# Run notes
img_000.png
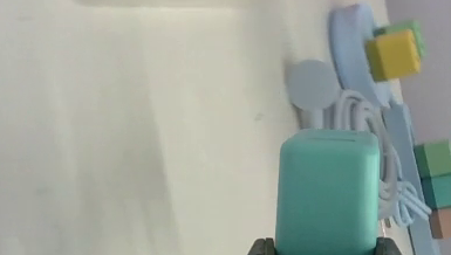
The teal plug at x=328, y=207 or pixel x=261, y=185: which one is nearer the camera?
teal plug at x=328, y=207
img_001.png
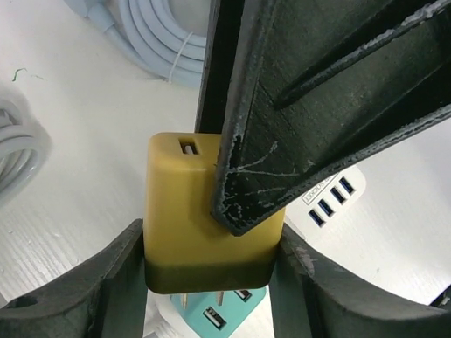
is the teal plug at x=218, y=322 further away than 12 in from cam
Nope
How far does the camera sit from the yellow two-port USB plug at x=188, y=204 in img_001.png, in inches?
4.2
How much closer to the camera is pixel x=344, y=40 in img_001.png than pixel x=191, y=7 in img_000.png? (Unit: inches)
7.6
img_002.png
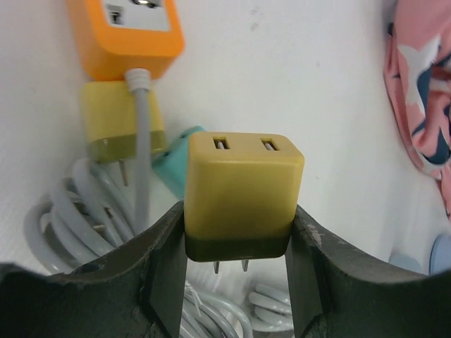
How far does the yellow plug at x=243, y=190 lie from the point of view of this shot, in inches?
4.2
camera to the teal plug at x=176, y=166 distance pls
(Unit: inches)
7.7
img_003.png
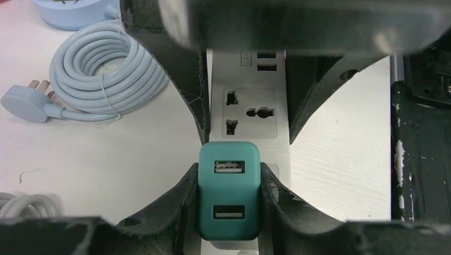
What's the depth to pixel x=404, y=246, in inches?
1.2
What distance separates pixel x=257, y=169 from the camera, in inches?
4.2
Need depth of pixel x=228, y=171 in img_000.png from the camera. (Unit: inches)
10.8
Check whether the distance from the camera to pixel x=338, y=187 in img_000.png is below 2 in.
Nope
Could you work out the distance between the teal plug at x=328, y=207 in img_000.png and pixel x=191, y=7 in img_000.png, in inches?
7.0
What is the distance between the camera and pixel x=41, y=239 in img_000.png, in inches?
6.7
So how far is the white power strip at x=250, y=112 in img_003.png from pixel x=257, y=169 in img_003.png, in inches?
2.4
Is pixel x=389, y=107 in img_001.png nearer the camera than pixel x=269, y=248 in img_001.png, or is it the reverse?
pixel x=389, y=107 in img_001.png
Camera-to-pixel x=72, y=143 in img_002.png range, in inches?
7.1
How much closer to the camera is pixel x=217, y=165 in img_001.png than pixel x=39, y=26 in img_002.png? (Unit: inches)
3.1
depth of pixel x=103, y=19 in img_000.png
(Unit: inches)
8.6
